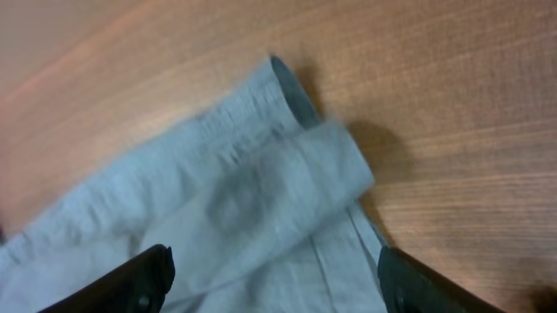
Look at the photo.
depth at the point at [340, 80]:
190 mm
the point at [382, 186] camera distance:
173 mm
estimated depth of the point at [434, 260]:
157 mm
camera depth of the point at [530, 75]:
143 mm
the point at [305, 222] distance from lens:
180 mm
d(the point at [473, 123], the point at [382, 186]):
59 mm
